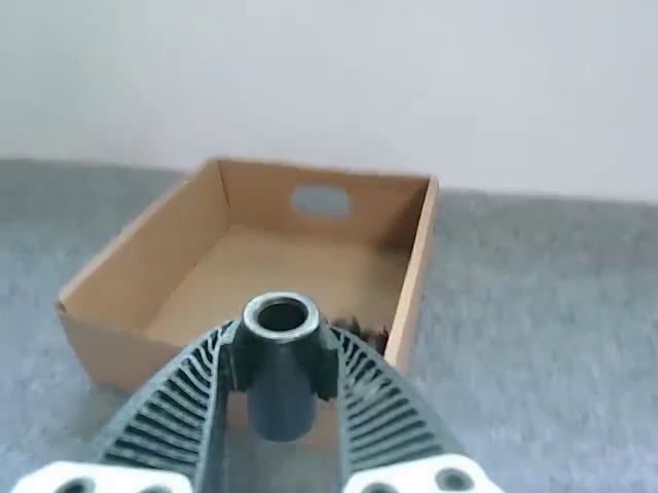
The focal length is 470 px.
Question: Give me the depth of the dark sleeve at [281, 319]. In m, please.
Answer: Estimated at 0.124 meters.

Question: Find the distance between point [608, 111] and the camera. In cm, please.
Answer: I'd say 37.0 centimeters.

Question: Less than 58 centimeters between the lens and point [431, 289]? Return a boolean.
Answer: true

